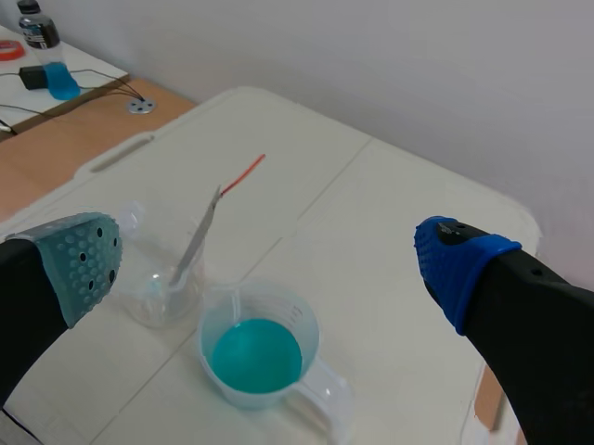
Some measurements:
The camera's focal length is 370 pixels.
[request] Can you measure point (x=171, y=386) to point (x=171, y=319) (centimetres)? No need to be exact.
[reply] Roughly 6 cm in a straight line.
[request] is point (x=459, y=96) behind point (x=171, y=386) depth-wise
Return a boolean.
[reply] True
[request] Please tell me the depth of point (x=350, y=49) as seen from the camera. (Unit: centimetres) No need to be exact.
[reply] Somewhere near 67 cm.
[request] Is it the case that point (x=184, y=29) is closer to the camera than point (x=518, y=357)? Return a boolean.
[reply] False
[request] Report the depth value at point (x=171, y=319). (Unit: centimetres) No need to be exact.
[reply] The depth is 36 cm.
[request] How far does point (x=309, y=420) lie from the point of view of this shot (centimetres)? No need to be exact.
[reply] Its depth is about 32 cm.
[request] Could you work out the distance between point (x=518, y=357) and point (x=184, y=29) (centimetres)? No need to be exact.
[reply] Best guess: 96 cm.
